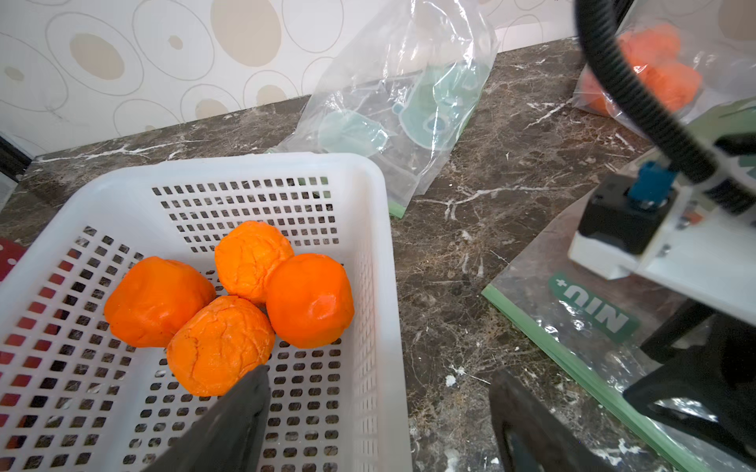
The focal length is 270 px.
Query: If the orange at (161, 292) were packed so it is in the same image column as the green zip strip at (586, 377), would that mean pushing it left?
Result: No.
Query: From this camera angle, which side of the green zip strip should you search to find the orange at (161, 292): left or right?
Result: Left.
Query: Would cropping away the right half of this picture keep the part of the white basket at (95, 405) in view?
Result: Yes.
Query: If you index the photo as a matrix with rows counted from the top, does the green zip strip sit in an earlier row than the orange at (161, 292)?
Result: No.
